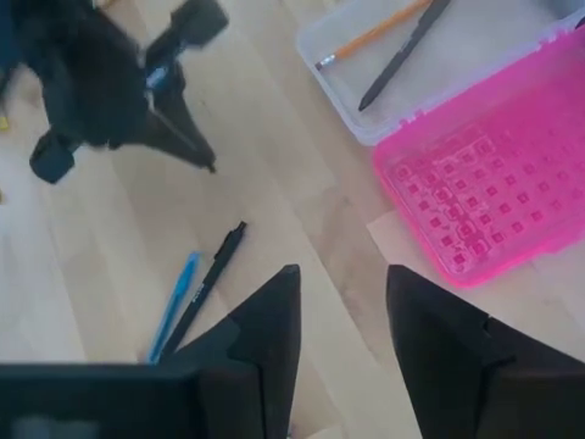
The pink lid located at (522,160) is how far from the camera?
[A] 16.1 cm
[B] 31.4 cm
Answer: [B] 31.4 cm
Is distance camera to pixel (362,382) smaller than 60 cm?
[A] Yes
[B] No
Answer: [A] Yes
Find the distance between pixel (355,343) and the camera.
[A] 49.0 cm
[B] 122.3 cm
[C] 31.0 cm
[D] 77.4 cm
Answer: [C] 31.0 cm
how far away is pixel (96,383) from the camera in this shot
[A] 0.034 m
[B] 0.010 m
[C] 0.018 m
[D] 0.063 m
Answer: [A] 0.034 m
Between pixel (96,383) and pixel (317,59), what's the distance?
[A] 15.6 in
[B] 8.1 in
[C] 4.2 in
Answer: [A] 15.6 in
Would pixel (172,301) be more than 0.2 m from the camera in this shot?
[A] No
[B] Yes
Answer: [B] Yes
